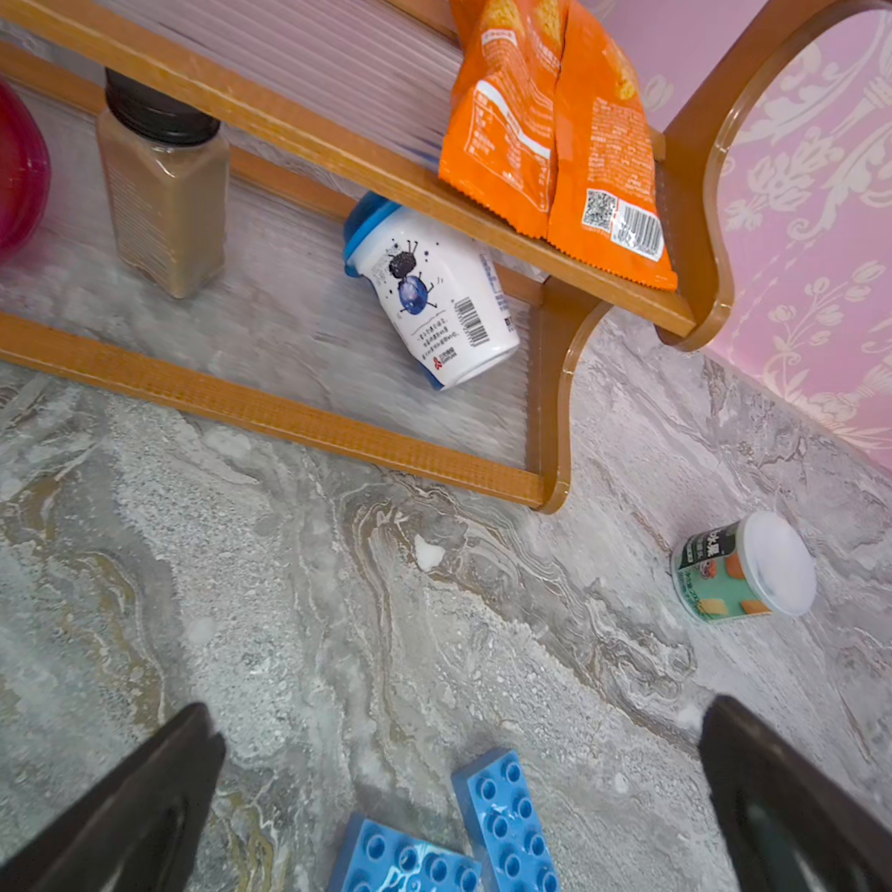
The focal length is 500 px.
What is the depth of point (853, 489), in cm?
57.8
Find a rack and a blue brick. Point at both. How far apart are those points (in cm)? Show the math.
Rack: pixel (687, 175), depth: about 27.9 cm
Blue brick: pixel (490, 785), depth: about 25.1 cm
Difference across the image: about 32.1 cm
Depth difference = 27.9 - 25.1 = 2.8 cm
Total distance = sqrt(difference across the image^2 + depth difference^2) = sqrt(32.1^2 + 2.8^2) = 32.2 cm
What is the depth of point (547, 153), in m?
0.22
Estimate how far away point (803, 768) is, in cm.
7.3
